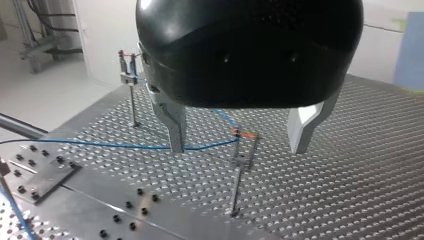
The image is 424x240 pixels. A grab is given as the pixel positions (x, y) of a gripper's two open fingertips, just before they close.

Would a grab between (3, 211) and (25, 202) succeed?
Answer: Yes

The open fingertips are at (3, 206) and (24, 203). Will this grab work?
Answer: Yes

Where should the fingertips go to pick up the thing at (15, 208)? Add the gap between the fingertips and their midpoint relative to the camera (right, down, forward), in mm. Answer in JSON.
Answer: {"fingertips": [[5, 212], [25, 203]], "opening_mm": 28, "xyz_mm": [-298, 121, 455]}

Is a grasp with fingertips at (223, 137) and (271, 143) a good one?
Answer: Yes

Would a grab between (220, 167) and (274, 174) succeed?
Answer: No

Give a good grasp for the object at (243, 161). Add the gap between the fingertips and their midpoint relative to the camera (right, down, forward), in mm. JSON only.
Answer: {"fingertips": [[228, 151], [261, 139]], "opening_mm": 58, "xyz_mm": [44, 26, 429]}

